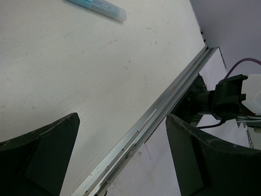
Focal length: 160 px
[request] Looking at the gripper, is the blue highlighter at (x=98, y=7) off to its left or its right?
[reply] left
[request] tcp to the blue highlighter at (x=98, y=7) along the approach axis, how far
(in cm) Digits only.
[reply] 21.2
